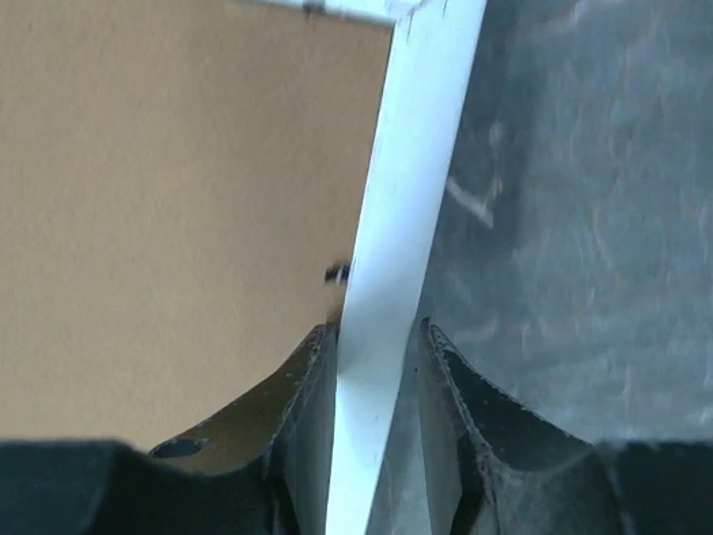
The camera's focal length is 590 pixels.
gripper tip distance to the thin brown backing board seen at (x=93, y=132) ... 3.7 inches
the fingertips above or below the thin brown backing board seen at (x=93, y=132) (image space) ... below
